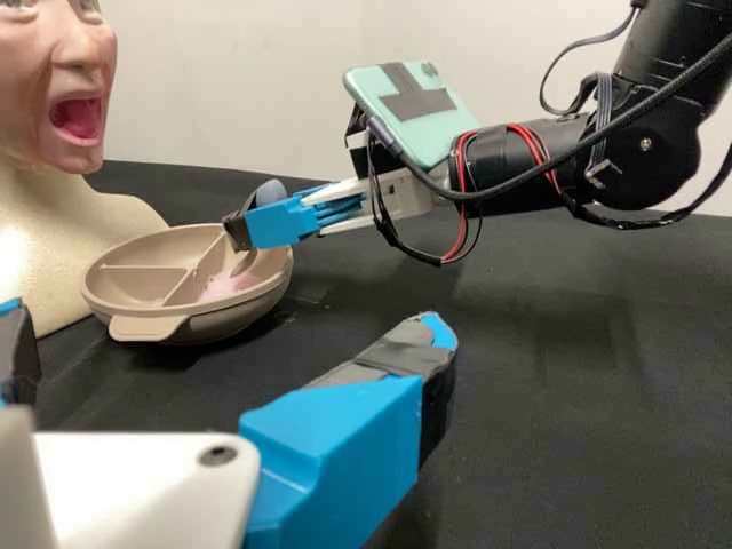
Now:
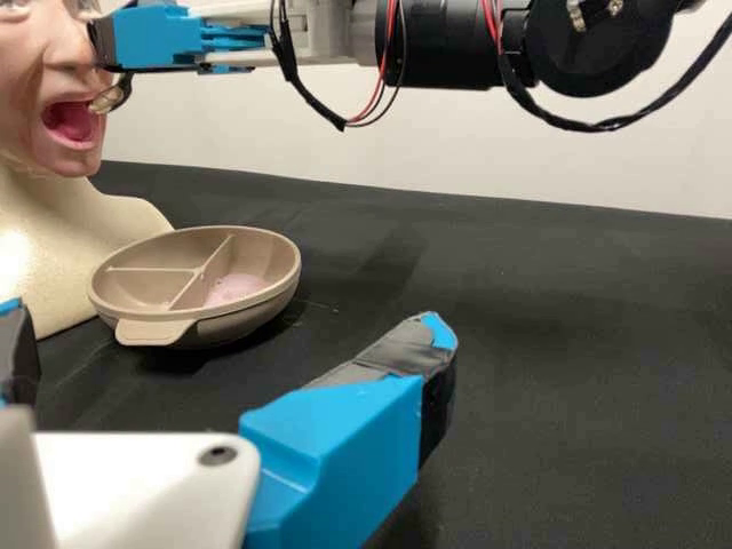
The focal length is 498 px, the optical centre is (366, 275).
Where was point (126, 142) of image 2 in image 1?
[118, 141]
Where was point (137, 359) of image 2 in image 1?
[131, 355]
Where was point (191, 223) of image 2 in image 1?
[185, 221]
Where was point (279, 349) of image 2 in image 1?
[271, 344]
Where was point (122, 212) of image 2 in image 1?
[117, 210]
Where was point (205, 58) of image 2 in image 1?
moved
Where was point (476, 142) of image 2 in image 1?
hidden
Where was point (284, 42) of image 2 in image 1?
moved
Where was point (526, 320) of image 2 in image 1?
[514, 315]
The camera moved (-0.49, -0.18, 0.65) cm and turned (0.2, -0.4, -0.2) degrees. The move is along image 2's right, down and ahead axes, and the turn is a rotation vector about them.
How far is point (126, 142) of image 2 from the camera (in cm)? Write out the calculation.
In image 1: (118, 141)
Lens distortion: small
Without the rotation = (118, 141) rotated by (-0.2, 0.4, 0.2) degrees = (123, 142)
Shift in x = 123 − 126 = -3 px, too small to triangulate
Depth by eye ≈ 86.1 cm
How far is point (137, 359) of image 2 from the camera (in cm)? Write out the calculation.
In image 1: (131, 355)
Lens distortion: small
Without the rotation = (131, 355) rotated by (-0.2, 0.4, 0.2) degrees = (135, 356)
Shift in y = 356 − 359 = -3 px, too small to triangulate
Depth by eye ≈ 39.2 cm
